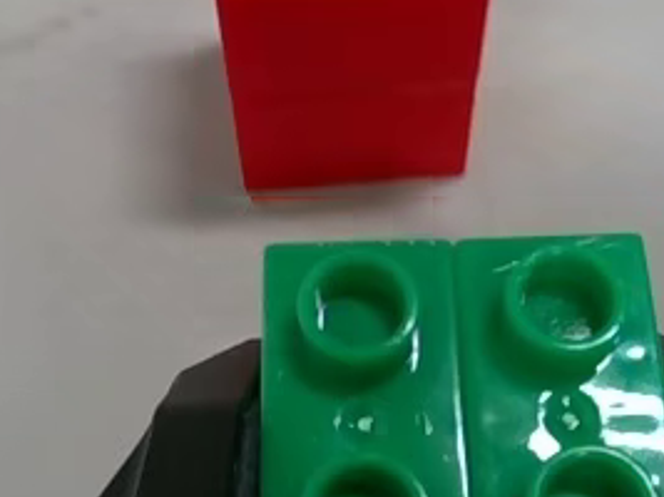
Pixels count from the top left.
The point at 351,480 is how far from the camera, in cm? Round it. About 7 cm.
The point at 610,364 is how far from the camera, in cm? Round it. About 8 cm.
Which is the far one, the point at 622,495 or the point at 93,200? The point at 93,200.
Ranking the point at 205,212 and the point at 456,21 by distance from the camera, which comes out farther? The point at 205,212.
